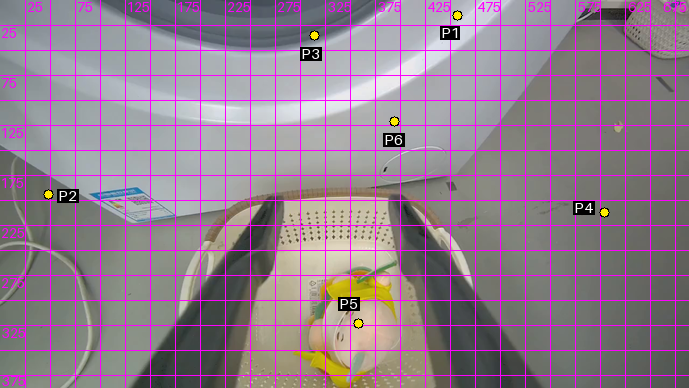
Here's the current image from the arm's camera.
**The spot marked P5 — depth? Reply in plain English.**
It's roughly 10.8 in from the lens.

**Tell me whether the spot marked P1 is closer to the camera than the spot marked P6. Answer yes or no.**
Yes.

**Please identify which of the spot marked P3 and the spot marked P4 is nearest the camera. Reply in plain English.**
The spot marked P3 is nearer.

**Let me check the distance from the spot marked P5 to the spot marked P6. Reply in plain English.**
9.5 in or so.

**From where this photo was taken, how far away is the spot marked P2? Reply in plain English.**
20.0 in.

